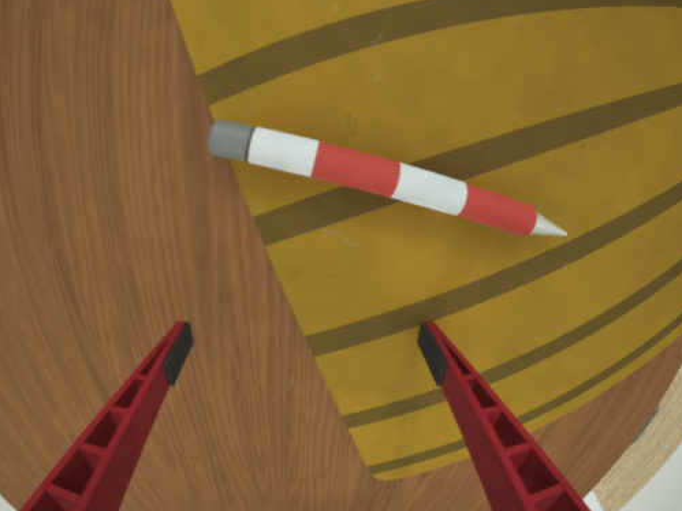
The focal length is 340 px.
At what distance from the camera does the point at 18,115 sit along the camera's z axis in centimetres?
7.3

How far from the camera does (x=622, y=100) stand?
8.4cm

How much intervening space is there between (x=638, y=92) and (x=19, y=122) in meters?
0.23

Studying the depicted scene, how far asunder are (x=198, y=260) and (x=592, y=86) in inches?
5.58

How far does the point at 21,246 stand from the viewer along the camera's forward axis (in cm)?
9.1

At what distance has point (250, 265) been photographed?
0.10m

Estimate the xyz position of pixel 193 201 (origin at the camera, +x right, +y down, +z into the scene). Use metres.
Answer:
(-0.042, -0.015, 0.091)

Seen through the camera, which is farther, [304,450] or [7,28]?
[304,450]

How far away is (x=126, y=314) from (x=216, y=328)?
1.39 inches

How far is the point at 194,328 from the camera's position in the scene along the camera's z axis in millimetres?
107

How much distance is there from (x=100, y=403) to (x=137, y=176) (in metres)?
0.12

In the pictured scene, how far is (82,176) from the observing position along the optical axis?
3.32 inches

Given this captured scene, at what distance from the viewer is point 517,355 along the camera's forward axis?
0.397 ft

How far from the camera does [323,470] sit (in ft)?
0.47

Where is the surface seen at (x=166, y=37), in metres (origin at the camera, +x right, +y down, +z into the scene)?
(-0.048, -0.060, 0.071)

